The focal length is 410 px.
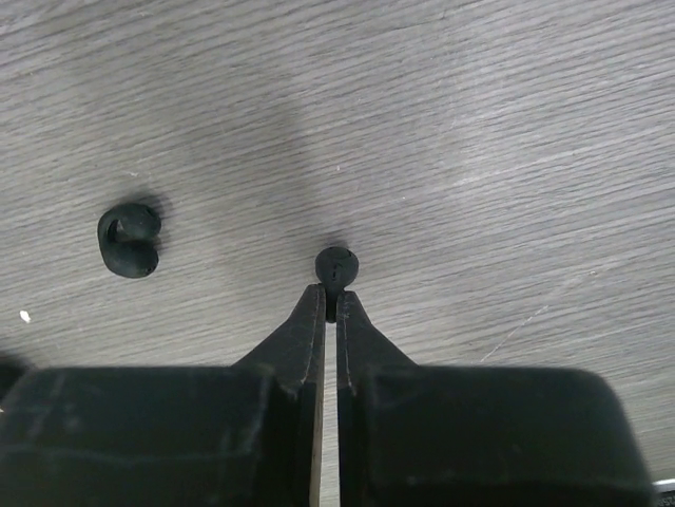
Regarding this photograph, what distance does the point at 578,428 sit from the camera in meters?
0.031

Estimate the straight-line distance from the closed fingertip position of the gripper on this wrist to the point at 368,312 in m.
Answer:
0.026

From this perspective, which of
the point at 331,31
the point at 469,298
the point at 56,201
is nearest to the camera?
the point at 331,31

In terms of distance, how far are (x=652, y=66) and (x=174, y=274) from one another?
0.179m

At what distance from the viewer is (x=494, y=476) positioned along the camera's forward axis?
29mm

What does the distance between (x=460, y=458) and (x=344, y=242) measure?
12.7cm

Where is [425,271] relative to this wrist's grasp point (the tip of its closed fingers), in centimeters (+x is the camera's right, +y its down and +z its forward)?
(3.7, -1.1, 1.3)

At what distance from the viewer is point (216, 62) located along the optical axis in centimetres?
12.6

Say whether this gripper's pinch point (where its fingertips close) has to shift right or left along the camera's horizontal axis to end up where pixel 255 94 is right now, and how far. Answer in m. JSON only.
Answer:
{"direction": "left", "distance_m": 0.024}

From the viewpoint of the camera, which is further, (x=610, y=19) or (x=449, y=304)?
(x=449, y=304)

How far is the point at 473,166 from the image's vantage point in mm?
144

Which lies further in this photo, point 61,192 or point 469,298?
point 469,298

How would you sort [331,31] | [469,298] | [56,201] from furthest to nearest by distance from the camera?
[469,298] → [56,201] → [331,31]

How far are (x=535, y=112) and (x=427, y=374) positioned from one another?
0.130 metres

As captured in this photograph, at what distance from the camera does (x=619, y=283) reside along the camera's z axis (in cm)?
16.8

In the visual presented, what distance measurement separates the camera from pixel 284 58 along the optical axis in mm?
126

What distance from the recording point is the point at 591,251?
161 millimetres

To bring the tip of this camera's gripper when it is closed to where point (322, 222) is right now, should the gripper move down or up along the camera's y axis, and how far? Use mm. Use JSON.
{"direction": "up", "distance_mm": 29}

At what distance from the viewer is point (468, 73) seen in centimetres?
13.0

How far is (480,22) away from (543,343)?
0.132 m

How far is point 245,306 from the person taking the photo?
6.56 inches

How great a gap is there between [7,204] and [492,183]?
6.75 inches

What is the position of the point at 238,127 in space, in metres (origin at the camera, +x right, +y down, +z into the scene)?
(-0.033, -0.041, 0.135)

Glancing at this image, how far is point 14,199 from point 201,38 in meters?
0.088

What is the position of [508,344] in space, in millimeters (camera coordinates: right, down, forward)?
(74, 40, 180)

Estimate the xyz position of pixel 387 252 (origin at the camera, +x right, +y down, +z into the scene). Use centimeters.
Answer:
(1.8, 0.0, 15.8)

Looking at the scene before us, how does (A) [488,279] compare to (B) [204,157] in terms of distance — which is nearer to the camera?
(B) [204,157]
